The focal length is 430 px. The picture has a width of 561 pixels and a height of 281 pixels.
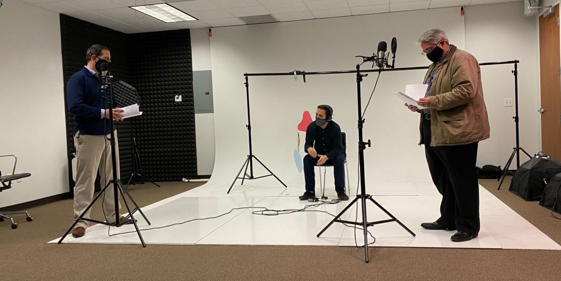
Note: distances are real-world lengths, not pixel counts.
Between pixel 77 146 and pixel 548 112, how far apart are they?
5.92m

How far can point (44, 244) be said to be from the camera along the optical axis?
354cm

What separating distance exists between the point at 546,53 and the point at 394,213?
144 inches

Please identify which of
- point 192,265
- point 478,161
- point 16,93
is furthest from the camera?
point 478,161

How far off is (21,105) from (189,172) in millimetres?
2859

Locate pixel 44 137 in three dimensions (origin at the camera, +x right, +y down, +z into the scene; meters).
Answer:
(-3.14, -0.04, 5.77)

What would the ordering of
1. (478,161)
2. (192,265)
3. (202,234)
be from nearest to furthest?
(192,265)
(202,234)
(478,161)

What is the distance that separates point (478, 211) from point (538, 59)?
4.30 meters

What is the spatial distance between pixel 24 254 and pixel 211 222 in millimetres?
1515

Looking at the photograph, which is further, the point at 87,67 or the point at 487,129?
the point at 87,67

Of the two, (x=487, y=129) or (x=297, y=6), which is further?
(x=297, y=6)

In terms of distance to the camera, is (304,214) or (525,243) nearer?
(525,243)

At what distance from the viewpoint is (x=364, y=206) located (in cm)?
302

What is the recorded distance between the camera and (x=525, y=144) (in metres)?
6.36

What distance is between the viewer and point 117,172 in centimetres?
374

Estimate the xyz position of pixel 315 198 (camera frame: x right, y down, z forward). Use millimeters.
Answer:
(419, 680, 5035)

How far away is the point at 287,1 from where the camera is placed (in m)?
5.94

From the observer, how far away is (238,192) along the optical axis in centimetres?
591

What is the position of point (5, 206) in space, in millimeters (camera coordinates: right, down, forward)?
(-3238, 779, 5116)

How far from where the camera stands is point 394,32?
666 cm

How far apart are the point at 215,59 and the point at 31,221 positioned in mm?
3932

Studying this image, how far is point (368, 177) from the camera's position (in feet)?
21.6

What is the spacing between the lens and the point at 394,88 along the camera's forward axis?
21.8 ft
